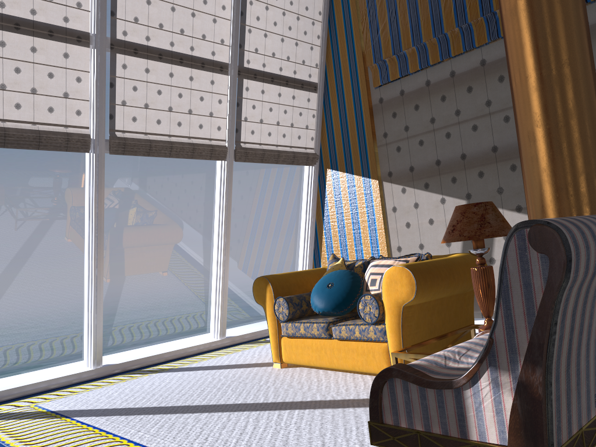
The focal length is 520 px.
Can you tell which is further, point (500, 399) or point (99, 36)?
point (99, 36)

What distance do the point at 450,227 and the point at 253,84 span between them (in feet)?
12.2

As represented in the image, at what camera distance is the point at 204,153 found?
568 cm

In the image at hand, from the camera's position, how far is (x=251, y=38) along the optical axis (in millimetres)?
5958

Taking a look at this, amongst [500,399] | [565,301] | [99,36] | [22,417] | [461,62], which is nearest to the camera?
[565,301]

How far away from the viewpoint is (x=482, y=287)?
3068mm

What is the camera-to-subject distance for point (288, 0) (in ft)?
20.5

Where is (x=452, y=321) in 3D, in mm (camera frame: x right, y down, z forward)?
(1090, 704, 3924)

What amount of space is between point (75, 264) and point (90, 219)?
2236cm

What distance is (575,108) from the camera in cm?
307

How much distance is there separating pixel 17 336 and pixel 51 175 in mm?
7674

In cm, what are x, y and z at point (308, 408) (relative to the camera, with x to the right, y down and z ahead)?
(-1, 112, 323)

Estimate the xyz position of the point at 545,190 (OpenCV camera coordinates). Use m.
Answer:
(1.44, -0.24, 3.15)

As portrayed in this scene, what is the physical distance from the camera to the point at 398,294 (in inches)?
138

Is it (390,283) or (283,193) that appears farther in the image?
(283,193)

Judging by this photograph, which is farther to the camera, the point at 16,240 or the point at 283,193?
the point at 283,193

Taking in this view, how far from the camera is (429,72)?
5.74 metres

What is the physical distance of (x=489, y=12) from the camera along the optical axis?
16.6 ft

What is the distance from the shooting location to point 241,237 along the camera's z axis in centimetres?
3047

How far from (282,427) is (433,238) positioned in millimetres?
3416

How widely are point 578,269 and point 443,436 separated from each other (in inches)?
27.1

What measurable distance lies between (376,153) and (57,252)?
22511 mm

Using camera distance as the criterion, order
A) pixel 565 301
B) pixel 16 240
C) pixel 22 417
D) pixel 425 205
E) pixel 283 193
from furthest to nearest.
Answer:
pixel 283 193 → pixel 16 240 → pixel 425 205 → pixel 22 417 → pixel 565 301
